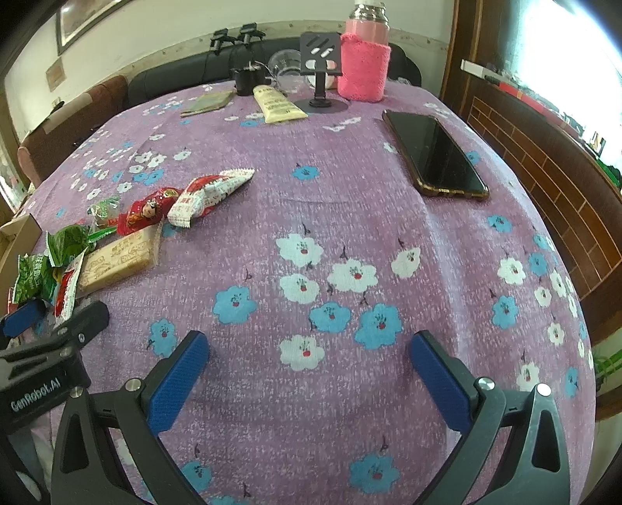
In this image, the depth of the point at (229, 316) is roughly 11.9 cm.
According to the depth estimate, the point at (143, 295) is 12.5 cm from the camera.
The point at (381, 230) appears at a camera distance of 15.0 cm.
